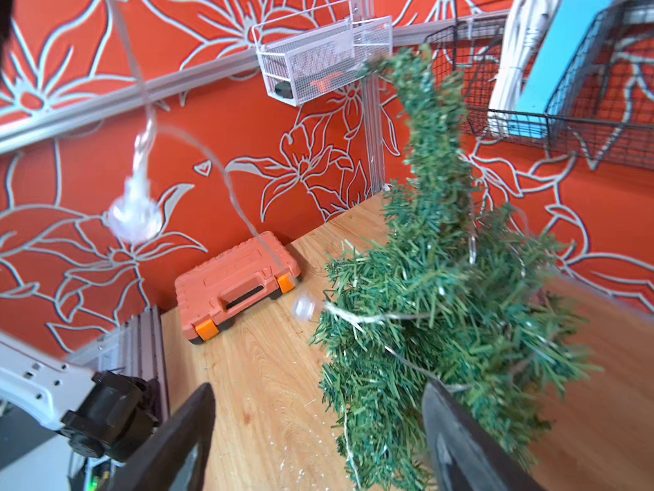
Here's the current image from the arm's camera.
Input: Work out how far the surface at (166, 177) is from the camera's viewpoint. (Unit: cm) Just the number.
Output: 59.7
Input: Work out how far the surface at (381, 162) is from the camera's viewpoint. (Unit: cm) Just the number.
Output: 87.1
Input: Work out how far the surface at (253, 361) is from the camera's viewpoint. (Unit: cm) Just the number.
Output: 52.7
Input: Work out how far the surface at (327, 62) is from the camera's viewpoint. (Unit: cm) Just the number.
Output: 52.6
